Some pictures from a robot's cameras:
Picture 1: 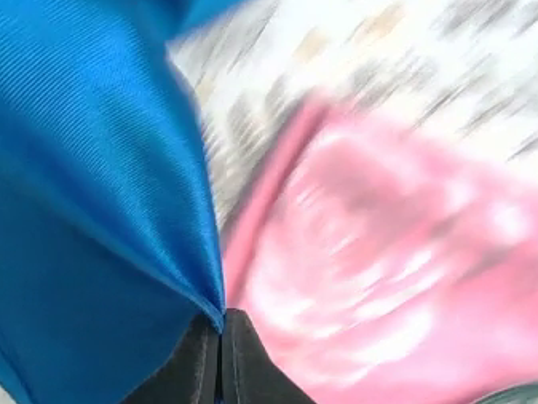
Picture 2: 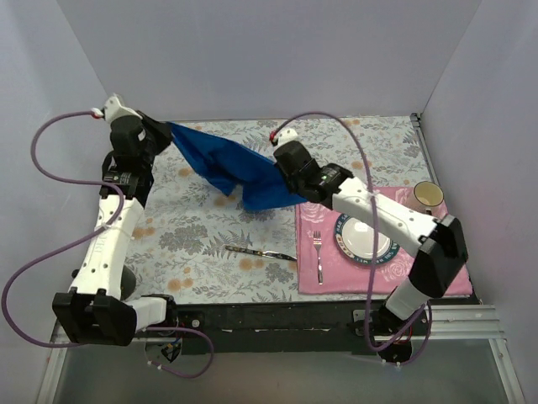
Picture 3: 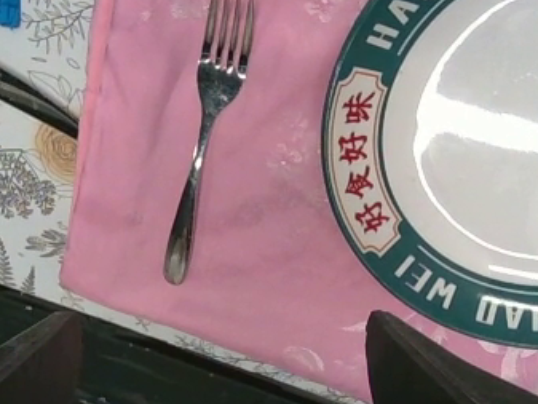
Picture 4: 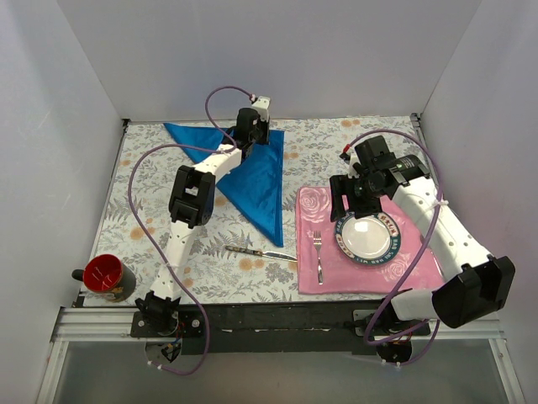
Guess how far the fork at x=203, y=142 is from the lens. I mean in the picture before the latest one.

31.0 centimetres.

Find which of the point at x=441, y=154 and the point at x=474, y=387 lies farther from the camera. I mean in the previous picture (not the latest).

The point at x=441, y=154.

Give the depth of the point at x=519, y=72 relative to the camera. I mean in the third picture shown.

26.7 centimetres.

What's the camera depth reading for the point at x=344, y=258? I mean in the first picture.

30.6 centimetres.

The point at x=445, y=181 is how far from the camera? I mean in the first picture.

30.3 centimetres.

